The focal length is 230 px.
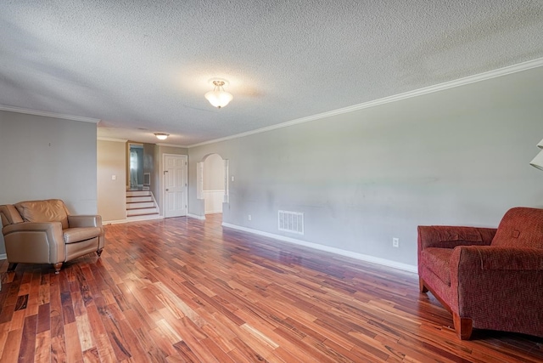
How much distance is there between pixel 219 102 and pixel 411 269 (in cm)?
323

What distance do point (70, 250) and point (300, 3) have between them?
401cm

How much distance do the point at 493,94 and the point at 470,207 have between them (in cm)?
127

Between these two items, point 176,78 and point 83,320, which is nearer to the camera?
point 83,320

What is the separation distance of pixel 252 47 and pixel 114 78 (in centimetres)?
172

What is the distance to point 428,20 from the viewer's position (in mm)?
1703

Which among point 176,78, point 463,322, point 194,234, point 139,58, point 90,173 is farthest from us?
point 194,234

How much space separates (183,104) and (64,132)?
98.0 inches

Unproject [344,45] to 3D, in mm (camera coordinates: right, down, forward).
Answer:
(637, -1178, 2018)

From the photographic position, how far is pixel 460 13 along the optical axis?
1.63 metres

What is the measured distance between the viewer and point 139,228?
596 centimetres

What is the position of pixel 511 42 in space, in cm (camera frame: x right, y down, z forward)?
(206, -119, 200)

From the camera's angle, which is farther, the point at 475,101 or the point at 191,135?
the point at 191,135

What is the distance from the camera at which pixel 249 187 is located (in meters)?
5.58

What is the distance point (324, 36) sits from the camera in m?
1.89

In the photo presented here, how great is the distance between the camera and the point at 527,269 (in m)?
1.64

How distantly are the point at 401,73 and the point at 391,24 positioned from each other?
0.97m

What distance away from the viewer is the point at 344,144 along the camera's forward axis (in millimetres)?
3838

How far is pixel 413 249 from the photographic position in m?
3.07

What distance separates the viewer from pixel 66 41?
1.92 meters

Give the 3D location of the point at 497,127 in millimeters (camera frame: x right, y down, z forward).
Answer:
(2456, -590, 2525)

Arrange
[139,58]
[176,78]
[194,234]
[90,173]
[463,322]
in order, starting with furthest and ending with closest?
[194,234], [90,173], [176,78], [139,58], [463,322]

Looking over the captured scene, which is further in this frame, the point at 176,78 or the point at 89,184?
the point at 89,184
